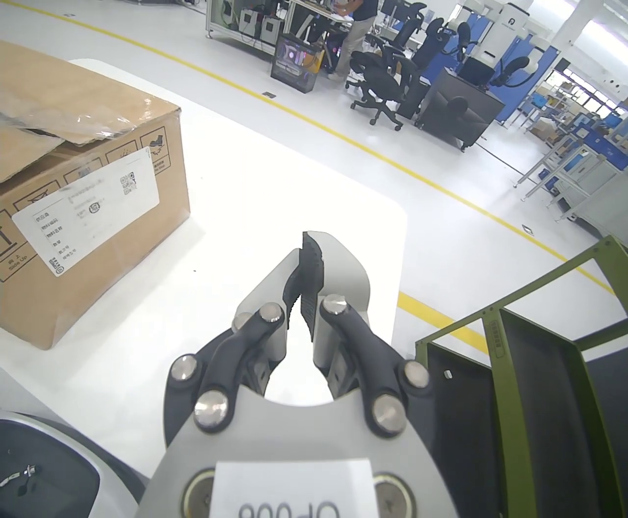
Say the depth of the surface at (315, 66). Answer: About 2456 millimetres.
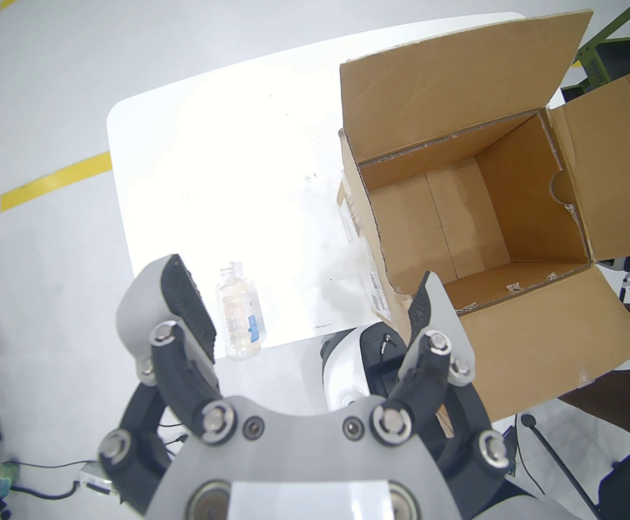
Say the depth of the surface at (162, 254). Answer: About 484 millimetres.
